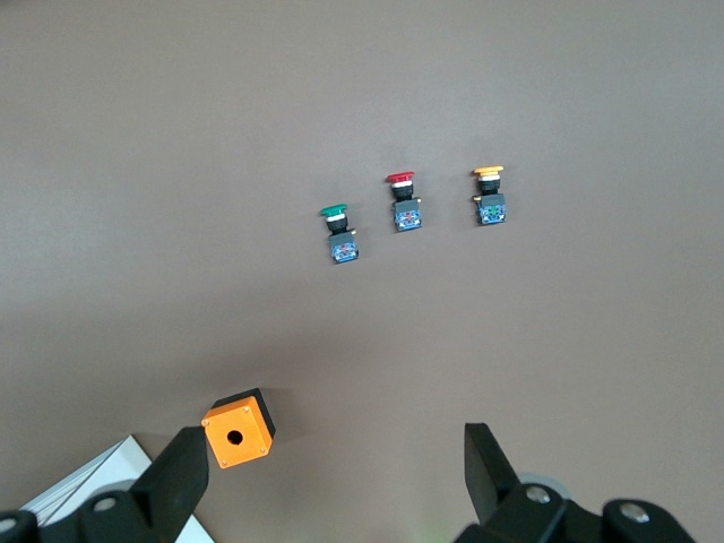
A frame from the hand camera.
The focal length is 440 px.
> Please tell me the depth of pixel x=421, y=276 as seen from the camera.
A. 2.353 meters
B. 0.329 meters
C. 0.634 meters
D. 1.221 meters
C
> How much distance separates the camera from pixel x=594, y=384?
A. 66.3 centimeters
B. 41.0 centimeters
A
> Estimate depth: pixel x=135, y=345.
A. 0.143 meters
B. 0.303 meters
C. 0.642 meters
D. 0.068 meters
C
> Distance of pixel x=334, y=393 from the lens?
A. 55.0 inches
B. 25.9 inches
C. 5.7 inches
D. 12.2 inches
B
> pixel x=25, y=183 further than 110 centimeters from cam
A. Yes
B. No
B
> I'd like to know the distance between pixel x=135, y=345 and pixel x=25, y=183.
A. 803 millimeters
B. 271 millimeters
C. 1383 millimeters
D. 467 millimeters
B
